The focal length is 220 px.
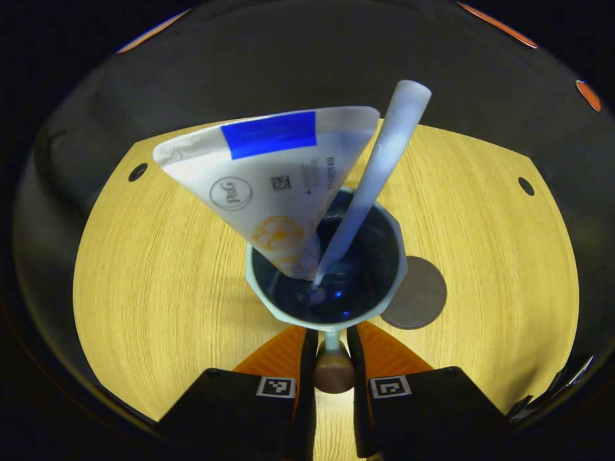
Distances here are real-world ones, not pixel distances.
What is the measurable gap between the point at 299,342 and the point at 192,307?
21.1 cm

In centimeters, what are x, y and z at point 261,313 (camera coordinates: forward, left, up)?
(23.2, 5.8, -11.2)

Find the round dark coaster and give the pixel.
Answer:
[421,301]

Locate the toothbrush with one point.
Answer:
(375,169)

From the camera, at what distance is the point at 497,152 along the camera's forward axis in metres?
0.346

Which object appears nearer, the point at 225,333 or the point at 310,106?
the point at 225,333

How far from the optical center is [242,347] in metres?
0.213

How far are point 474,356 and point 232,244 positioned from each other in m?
0.405

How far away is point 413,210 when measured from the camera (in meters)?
0.283

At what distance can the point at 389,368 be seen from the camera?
67 millimetres

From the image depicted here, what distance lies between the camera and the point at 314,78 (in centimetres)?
27.4

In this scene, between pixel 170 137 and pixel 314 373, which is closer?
pixel 314 373

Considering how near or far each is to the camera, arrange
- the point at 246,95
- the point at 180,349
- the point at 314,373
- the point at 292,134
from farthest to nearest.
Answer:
1. the point at 246,95
2. the point at 180,349
3. the point at 314,373
4. the point at 292,134

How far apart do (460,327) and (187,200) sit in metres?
0.476

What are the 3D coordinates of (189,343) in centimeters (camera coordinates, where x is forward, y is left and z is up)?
(21.6, 16.6, -16.9)

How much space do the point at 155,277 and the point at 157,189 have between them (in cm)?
20.0

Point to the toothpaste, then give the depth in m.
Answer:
(269,179), 0.050 m

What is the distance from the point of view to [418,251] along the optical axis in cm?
25.6

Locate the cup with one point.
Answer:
[269,304]

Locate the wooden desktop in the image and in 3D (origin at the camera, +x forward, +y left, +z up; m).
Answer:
[154, 271], at (0.260, 0.242, -0.069)

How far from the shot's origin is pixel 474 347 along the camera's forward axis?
18.8 cm

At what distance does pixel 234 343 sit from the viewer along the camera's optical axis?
216 millimetres
